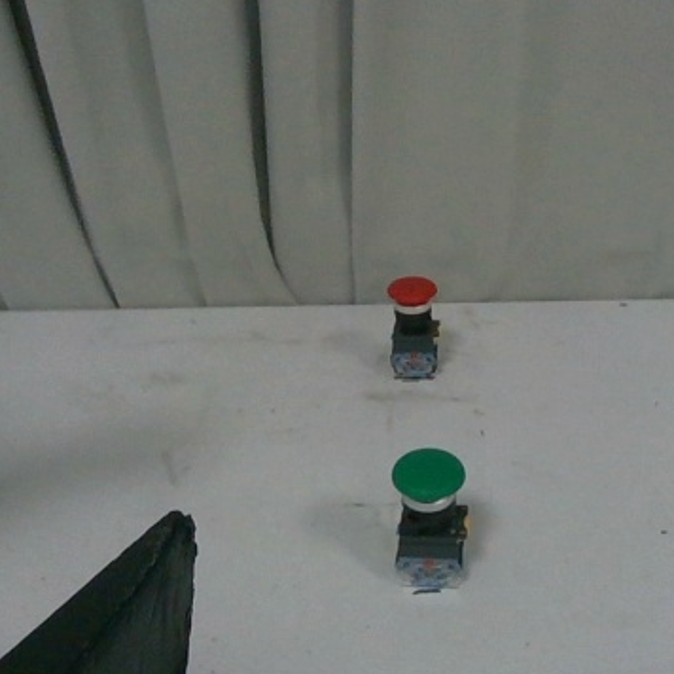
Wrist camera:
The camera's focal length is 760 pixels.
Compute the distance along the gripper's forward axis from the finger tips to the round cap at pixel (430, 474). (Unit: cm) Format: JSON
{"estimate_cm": 23.3}
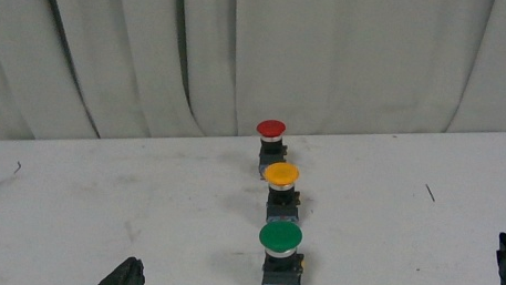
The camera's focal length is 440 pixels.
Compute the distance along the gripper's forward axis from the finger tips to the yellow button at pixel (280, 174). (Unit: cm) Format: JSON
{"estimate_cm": 33.1}
